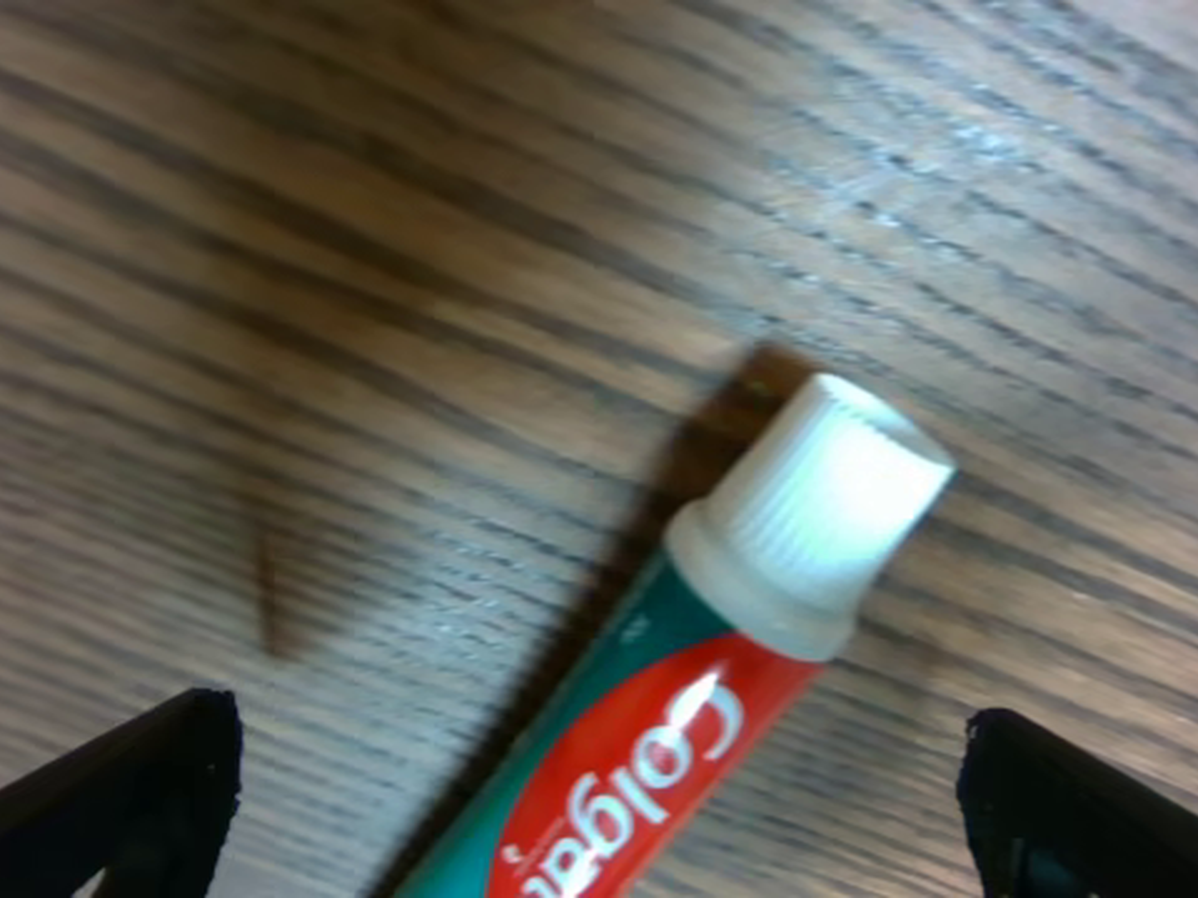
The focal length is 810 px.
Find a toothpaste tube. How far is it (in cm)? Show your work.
Pixel: (730, 624)
Edges: (610, 626), (758, 736)
Size in the image = √((758 - 610)² + (736 - 626)²) = 184 px
Physical size ≈ 1.9 cm
Distance from the camera = focal length · physical size / size in the image = 810 · 1.9 / 184 = 8.4 cm
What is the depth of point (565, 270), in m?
0.09
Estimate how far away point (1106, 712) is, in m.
0.11
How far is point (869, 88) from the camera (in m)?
0.08
